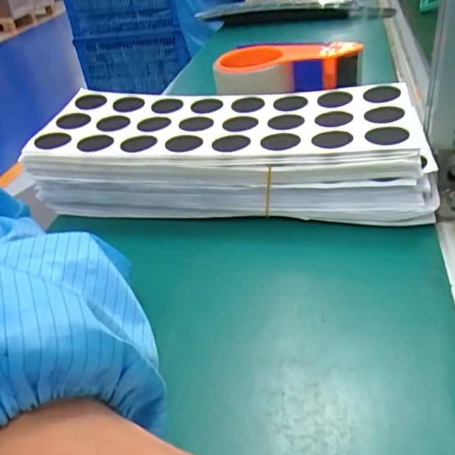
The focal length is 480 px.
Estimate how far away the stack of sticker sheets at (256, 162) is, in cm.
40.1
